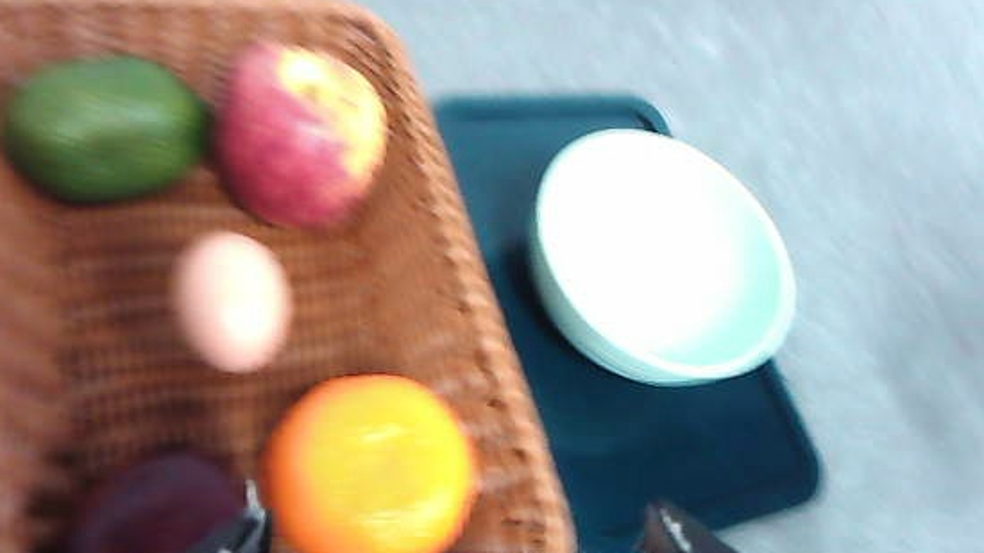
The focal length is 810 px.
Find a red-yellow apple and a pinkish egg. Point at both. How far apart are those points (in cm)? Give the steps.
Red-yellow apple: at (301, 131), depth ≈ 33.1 cm
Pinkish egg: at (231, 301), depth ≈ 32.1 cm
Offset in the image plane ≈ 7.4 cm
Depth offset = 33.1 - 32.1 = 1.0 cm
Total distance = √(offset in the image plane² + depth offset²) = √(7.4² + 1.0²) = 7.5 cm
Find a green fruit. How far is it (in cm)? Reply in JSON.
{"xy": [104, 126], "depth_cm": 32.0}
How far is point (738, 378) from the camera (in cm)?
45.7
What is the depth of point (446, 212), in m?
0.359
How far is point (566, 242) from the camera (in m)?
0.434
